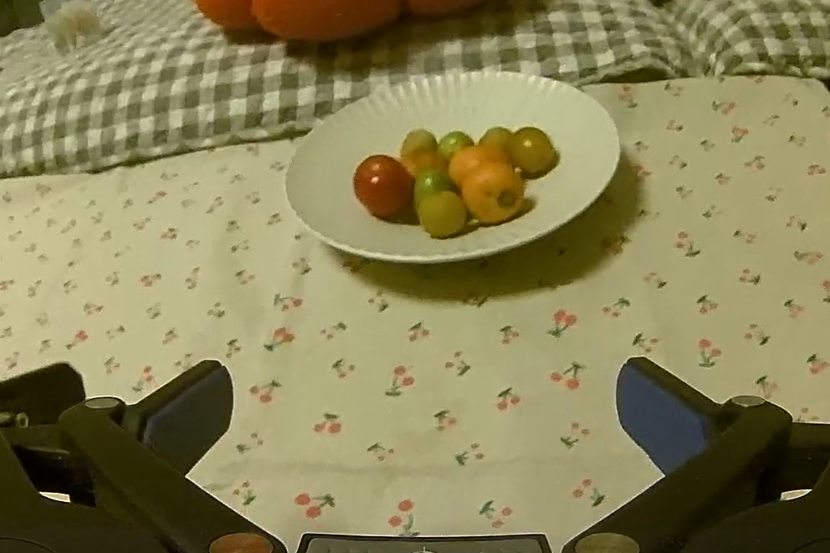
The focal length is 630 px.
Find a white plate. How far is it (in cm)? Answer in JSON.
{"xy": [473, 104], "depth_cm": 45.7}
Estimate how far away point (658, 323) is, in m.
0.299
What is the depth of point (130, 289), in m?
0.395
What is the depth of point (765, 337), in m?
0.277
